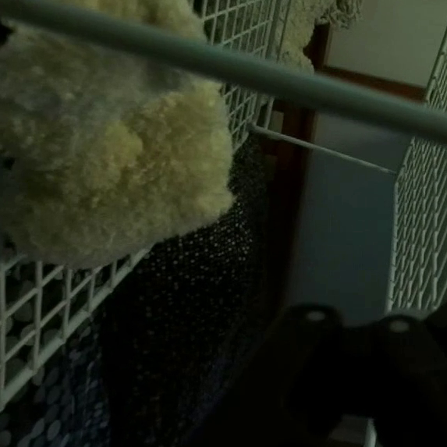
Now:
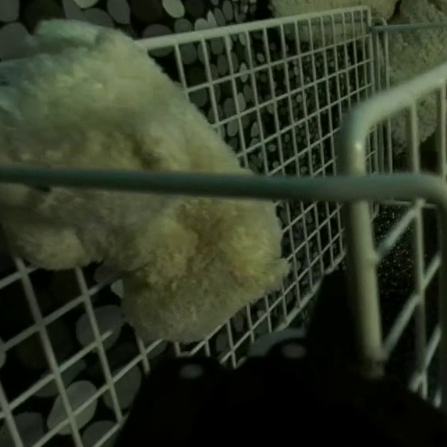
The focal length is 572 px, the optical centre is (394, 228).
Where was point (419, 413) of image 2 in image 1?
on the gripper
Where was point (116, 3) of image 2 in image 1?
out of view
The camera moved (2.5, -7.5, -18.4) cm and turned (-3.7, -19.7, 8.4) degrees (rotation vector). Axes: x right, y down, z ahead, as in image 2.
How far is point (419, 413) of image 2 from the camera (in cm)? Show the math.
Match in image 1: it moves with the camera, so can't triangulate
Depth ≈ 8.9 cm
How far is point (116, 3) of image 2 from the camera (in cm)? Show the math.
Match in image 1: out of view, so can't triangulate
Depth ≈ 48.1 cm
